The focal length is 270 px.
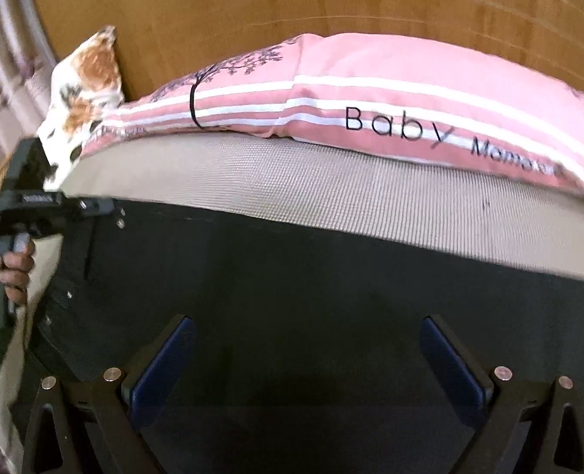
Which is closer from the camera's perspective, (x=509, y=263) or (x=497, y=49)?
(x=509, y=263)

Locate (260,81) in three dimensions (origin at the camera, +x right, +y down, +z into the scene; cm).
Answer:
(-3.3, -15.5, 23.2)

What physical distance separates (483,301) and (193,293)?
0.687 ft

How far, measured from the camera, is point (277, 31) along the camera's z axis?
326mm

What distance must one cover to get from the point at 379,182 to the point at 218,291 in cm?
15.9

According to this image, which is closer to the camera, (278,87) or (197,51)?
(278,87)

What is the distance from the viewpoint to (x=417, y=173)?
217mm

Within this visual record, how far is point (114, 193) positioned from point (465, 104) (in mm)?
414

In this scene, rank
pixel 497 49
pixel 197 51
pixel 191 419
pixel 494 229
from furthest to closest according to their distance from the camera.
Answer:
pixel 197 51 → pixel 497 49 → pixel 494 229 → pixel 191 419

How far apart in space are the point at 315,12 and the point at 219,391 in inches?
17.69

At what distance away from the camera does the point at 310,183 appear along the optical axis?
0.23m

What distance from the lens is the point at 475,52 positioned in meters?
0.17

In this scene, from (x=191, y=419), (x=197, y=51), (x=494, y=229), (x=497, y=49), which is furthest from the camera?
(x=197, y=51)

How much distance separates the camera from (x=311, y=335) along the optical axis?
0.16 metres

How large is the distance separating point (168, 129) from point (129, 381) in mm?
354

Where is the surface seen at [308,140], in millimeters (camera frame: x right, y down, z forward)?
(16, -97, 255)

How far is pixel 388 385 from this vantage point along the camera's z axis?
131 mm

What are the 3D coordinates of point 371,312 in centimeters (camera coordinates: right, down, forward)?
(5.0, 4.8, 15.9)

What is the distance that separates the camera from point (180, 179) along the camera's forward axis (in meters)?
0.28

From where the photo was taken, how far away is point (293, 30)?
31.7 centimetres

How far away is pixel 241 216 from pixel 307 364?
0.432ft

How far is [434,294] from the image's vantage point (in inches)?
6.08
